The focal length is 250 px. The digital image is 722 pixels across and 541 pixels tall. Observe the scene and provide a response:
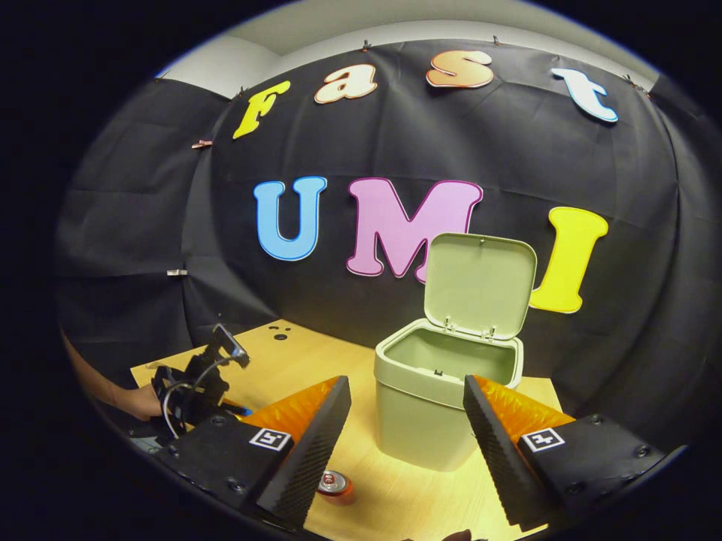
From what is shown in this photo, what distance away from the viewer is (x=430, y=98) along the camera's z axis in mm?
487

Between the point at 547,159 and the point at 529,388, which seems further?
the point at 529,388

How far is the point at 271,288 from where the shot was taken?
0.90 meters

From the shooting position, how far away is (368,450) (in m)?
0.36

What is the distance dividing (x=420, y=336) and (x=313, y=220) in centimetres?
49.6

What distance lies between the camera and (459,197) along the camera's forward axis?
20.26 inches

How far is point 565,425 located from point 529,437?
18 millimetres

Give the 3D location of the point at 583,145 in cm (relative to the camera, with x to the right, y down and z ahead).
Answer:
(51.4, -37.0, 31.2)

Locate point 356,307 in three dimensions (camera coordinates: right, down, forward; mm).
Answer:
(-17, 133, 758)

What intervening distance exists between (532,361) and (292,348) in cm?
78.7

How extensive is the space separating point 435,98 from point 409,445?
91.6 centimetres

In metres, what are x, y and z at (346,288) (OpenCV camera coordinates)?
(-0.047, 0.064, 0.749)

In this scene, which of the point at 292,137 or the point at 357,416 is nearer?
the point at 357,416

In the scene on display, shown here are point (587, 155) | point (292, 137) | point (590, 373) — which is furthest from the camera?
point (292, 137)

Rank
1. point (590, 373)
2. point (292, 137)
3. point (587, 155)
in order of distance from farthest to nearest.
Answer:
point (292, 137) → point (590, 373) → point (587, 155)

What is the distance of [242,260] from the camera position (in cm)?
90.2

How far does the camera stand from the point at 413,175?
1.837ft

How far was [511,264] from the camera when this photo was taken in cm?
33.3

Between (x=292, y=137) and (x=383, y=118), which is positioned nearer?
(x=383, y=118)

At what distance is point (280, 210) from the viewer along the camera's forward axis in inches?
29.89

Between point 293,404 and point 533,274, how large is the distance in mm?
378

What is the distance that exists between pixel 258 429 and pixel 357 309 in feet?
2.26

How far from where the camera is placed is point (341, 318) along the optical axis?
0.81m
